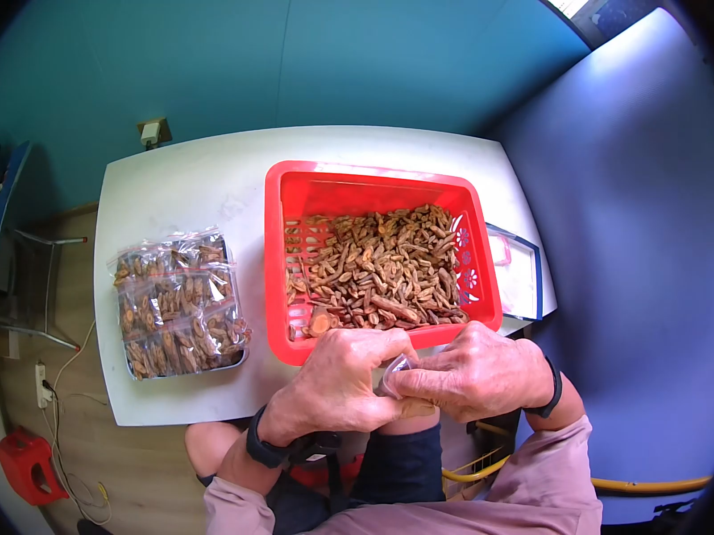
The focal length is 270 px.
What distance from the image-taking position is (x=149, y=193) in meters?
0.363

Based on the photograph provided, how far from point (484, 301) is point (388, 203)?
19.8cm

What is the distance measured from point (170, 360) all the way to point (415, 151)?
56.8 cm

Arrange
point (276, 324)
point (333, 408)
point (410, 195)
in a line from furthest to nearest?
point (410, 195)
point (276, 324)
point (333, 408)

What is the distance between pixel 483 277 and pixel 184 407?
18.34 inches

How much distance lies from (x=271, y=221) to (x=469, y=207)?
0.274 metres

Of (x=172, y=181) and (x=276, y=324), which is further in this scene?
(x=172, y=181)

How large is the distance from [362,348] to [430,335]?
5.13 inches

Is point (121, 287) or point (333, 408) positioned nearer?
point (333, 408)

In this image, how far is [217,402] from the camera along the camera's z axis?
0.323 meters

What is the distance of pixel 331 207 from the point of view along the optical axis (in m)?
0.389

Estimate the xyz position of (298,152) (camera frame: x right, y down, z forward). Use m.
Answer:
(-0.102, -0.205, 0.449)

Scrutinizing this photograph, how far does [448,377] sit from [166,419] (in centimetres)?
40.1

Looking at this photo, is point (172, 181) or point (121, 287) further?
point (172, 181)

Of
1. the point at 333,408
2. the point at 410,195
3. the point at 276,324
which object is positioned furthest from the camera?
the point at 410,195

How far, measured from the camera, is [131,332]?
0.850ft

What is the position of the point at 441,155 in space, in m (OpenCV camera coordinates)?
(0.189, -0.246, 0.549)

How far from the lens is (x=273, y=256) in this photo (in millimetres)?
269

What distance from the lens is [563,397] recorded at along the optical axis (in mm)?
208

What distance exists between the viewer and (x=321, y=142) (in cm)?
46.6

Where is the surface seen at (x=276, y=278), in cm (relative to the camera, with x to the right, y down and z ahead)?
(-7.9, 1.0, 26.3)

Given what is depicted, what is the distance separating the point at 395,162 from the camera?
50.3cm

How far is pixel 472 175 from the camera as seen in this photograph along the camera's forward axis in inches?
21.66
